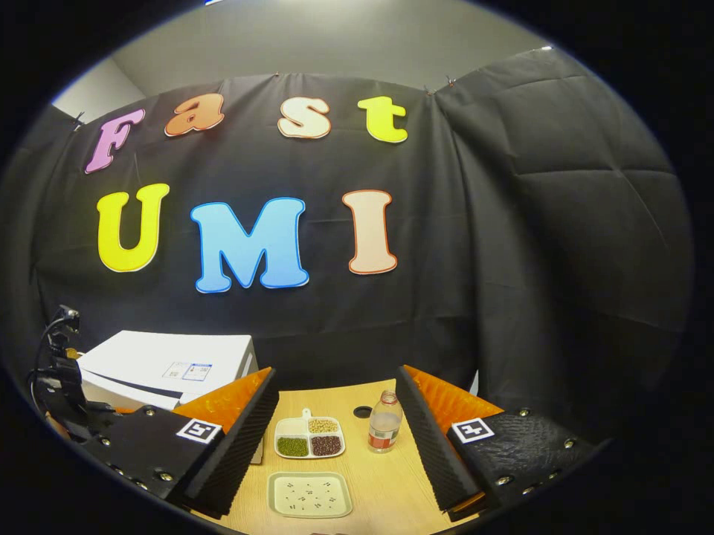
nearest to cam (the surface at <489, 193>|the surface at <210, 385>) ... The surface at <210, 385>
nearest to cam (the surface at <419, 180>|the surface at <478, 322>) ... The surface at <478, 322>
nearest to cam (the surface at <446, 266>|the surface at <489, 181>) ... The surface at <489, 181>
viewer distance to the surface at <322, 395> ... 57 cm
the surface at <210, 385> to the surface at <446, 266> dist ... 75 cm
